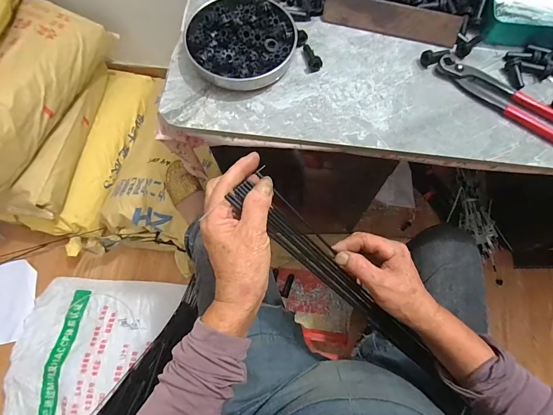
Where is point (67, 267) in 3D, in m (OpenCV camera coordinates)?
(-0.755, 0.222, 1.228)

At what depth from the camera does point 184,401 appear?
271 millimetres

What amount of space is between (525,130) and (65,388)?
1370 millimetres

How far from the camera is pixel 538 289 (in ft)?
3.551

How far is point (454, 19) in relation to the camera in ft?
1.423

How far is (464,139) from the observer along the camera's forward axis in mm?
401

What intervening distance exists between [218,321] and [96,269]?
1.076 meters

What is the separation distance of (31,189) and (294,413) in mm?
960

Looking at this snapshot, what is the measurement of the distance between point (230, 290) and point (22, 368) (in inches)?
47.42

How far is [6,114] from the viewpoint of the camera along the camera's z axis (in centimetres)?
86.9

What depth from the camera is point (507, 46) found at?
441 millimetres

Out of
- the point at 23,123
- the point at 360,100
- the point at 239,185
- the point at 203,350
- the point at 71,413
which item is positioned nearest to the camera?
the point at 203,350

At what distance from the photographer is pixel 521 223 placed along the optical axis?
109.4 centimetres

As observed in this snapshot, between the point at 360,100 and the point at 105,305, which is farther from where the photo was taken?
the point at 105,305

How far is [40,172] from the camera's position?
0.967m

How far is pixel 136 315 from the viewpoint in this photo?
1.123 metres

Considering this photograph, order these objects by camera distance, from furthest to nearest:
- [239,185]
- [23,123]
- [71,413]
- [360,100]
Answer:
1. [71,413]
2. [23,123]
3. [360,100]
4. [239,185]

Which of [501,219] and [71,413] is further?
[501,219]

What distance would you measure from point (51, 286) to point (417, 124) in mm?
1263

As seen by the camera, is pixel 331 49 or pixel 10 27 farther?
pixel 10 27

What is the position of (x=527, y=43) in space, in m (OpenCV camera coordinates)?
(0.341, -0.220, 0.436)

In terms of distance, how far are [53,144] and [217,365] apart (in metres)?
0.993

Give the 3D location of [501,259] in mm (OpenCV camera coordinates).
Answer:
(796, 186, 1095)
